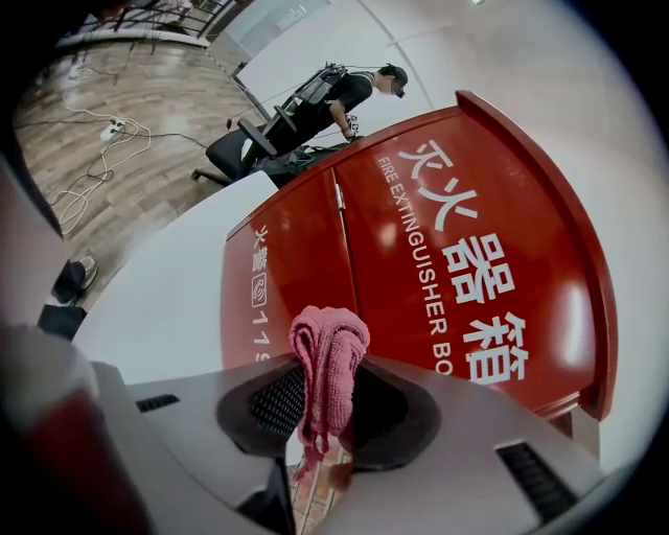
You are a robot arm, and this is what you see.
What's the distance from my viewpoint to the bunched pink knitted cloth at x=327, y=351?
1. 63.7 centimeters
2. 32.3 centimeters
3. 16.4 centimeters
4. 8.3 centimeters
4.
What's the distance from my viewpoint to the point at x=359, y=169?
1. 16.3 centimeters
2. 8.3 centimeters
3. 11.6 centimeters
1.
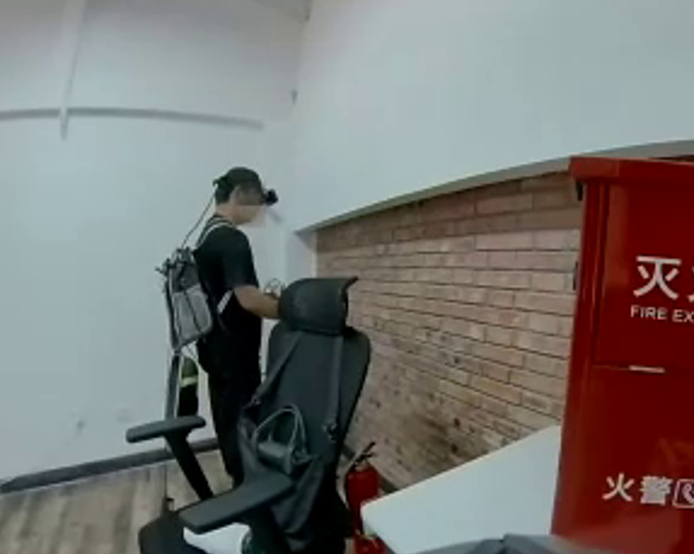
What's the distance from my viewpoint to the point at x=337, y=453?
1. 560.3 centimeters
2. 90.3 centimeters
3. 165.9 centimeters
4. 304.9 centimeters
2.
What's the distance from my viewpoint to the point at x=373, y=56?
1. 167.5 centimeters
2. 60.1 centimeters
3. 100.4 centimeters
1.
